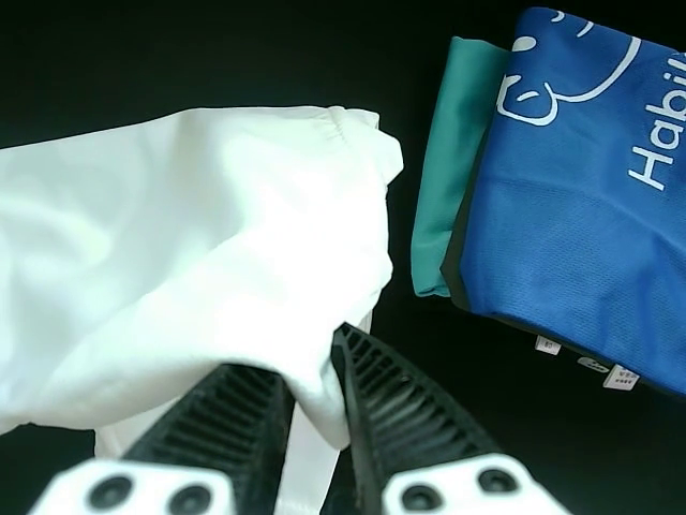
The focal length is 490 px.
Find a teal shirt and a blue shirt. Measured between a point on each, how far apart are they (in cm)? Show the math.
Teal shirt: pixel (446, 161), depth ≈ 25.2 cm
Blue shirt: pixel (578, 184), depth ≈ 21.0 cm
Offset across the image ≈ 5.0 cm
Depth offset = 25.2 − 21.0 = 4.2 cm
Straight-line distance = √(offset across the image² + depth offset²) = √(5.0² + 4.2²) = 6.5 cm
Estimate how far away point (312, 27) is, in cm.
28.0
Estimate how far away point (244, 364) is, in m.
0.114
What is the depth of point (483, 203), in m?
0.210
